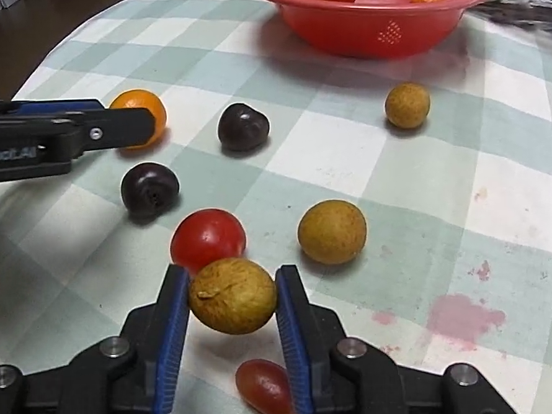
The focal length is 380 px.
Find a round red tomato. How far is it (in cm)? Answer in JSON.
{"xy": [210, 235], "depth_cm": 15.1}
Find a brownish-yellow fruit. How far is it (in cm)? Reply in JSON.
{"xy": [234, 297], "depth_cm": 10.8}
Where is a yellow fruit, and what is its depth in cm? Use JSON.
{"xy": [407, 106], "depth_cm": 18.8}
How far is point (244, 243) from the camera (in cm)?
15.9
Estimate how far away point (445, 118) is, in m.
0.202
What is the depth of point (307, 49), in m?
0.281
